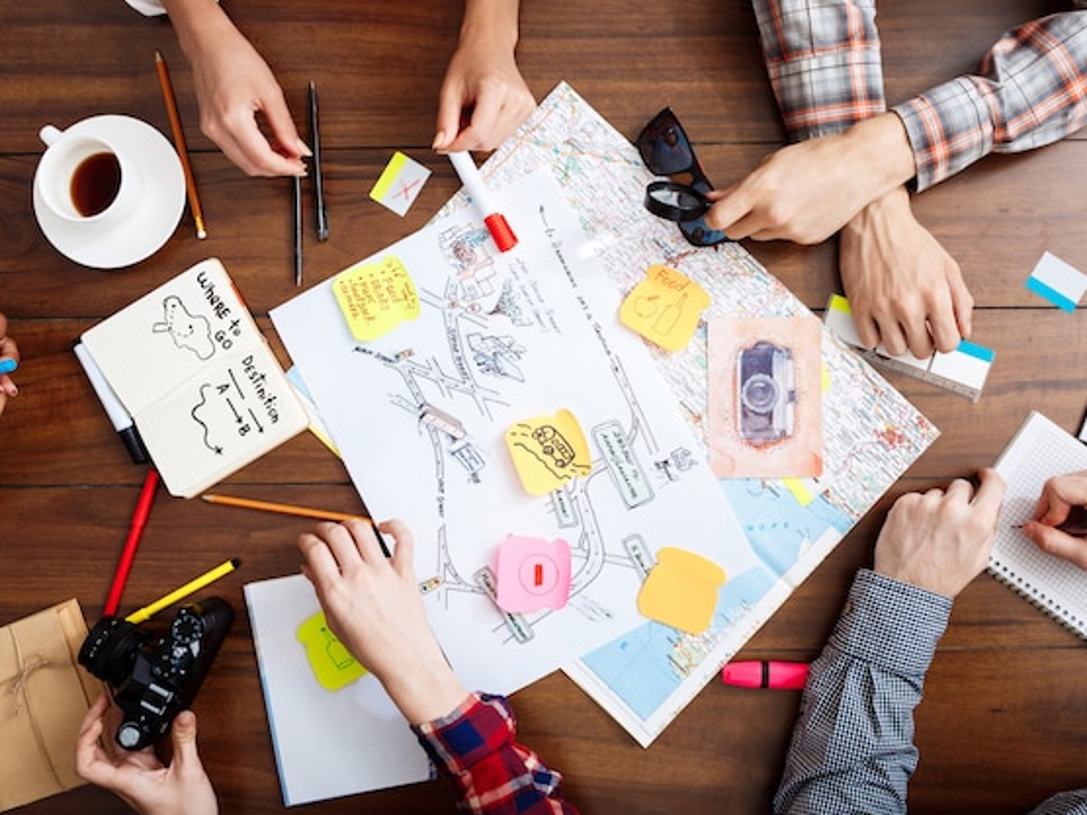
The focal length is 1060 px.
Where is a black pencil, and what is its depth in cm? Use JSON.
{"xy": [317, 167], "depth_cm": 99.1}
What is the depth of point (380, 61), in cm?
100.8
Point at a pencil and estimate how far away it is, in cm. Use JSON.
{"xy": [180, 145], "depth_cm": 99.4}
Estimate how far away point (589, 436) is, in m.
0.960
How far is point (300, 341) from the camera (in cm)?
97.7
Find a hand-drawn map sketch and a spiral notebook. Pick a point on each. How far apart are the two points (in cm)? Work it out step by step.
Hand-drawn map sketch: pixel (655, 466), depth ≈ 95.8 cm
Spiral notebook: pixel (1056, 577), depth ≈ 94.9 cm
Gap across the image ≈ 37.2 cm
Depth gap = 95.8 - 94.9 = 0.9 cm
Straight-line distance = √(gap across the image² + depth gap²) = √(37.2² + 0.9²) = 37.2 cm
